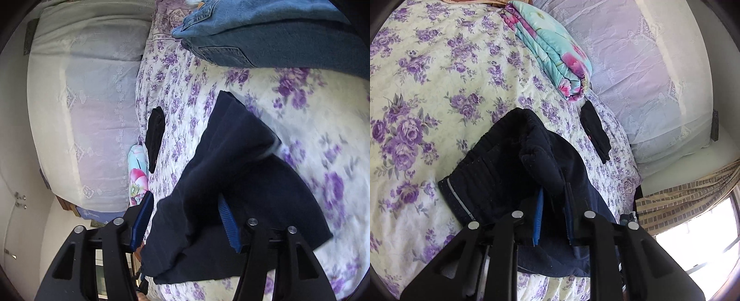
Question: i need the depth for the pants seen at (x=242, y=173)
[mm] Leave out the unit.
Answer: 112

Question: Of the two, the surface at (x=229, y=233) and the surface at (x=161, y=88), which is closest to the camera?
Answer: surface at (x=229, y=233)

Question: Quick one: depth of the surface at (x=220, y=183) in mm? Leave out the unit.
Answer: 113

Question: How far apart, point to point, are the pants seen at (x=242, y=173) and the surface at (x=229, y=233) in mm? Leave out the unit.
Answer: 52

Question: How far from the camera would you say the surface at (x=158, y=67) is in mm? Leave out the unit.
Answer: 550

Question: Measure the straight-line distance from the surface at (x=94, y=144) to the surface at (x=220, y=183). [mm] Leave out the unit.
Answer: 1086

